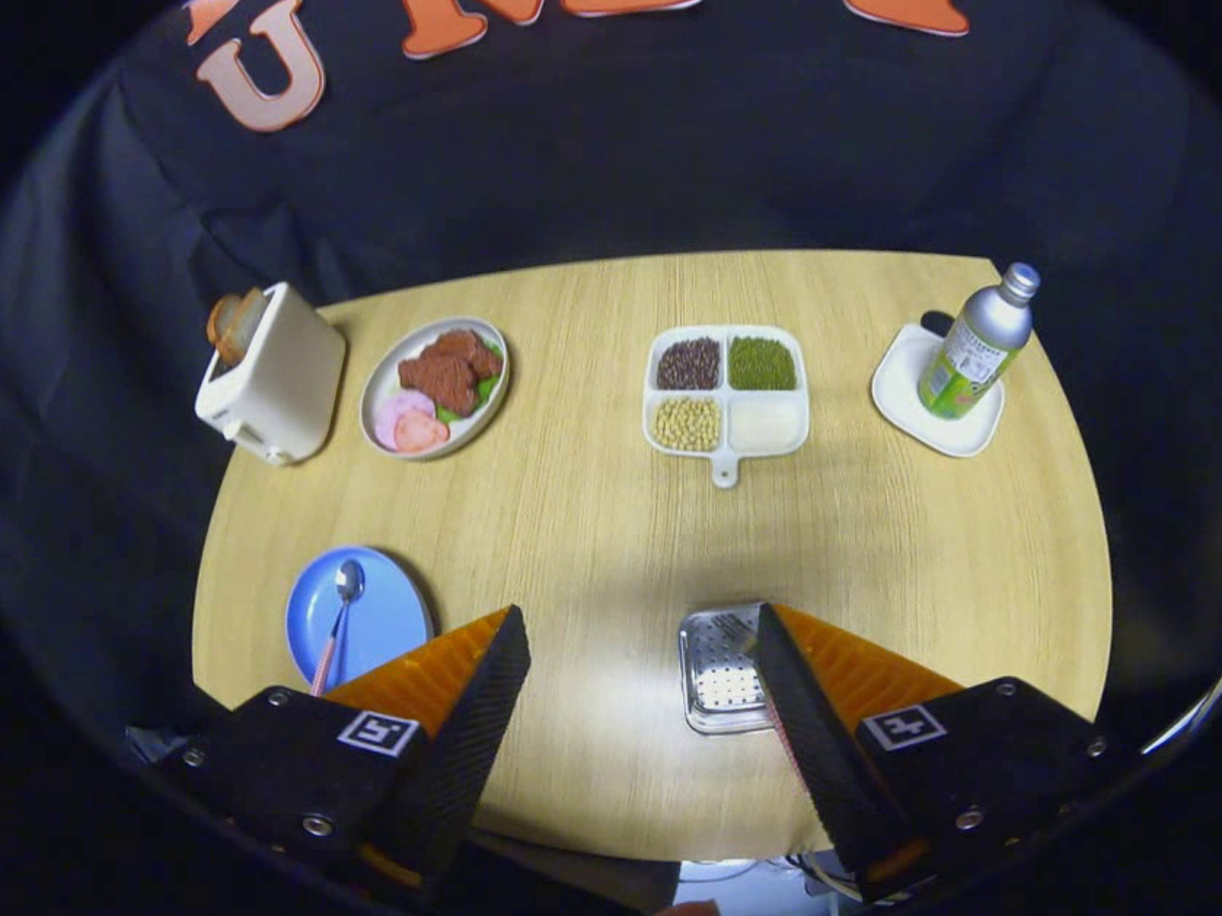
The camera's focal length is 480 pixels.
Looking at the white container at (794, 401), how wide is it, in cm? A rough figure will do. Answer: About 16 centimeters across.
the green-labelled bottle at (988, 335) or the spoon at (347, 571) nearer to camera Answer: The green-labelled bottle is nearer.
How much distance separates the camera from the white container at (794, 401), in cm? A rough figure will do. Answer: About 44 centimeters from the camera.
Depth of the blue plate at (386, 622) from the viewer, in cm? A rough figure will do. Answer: I'd say 38 centimeters.
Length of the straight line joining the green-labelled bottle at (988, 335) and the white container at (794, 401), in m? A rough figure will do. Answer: Roughly 0.20 meters in a straight line.
